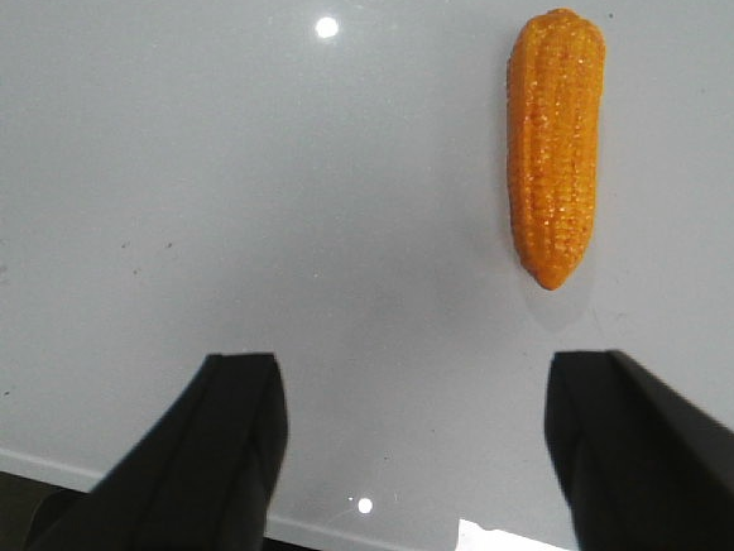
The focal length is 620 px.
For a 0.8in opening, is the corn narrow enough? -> No.
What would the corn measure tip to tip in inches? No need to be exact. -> About 5in.
